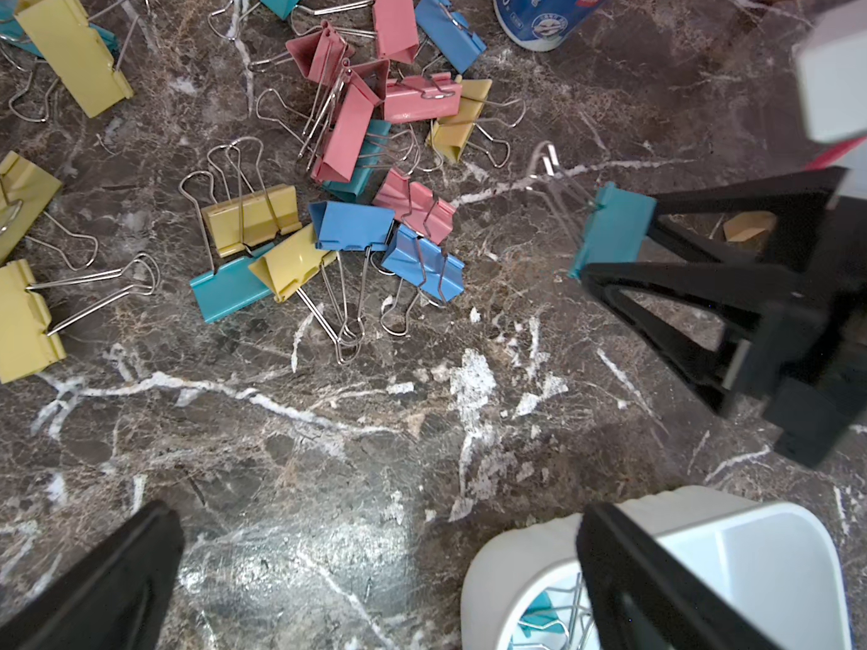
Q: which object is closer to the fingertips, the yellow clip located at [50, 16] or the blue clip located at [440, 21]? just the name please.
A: yellow clip
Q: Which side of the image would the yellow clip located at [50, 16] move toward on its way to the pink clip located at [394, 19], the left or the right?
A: right
